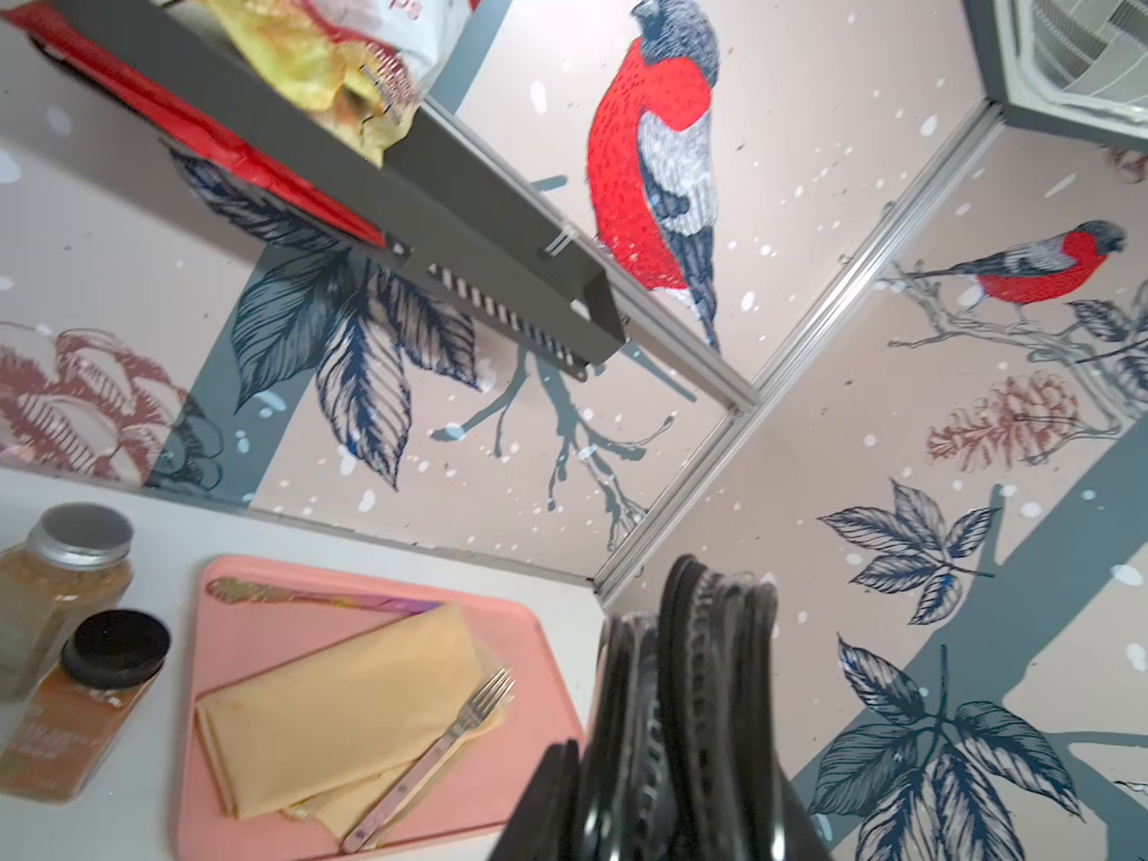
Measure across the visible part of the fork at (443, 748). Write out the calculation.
True span: about 21.4 cm
Edges: (350, 853), (509, 675)
Apparent span = sqrt((509 - 350)^2 + (853 - 675)^2) = 239 px
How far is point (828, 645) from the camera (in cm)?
73.7
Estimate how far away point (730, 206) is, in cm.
69.6
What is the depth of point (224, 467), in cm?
55.8
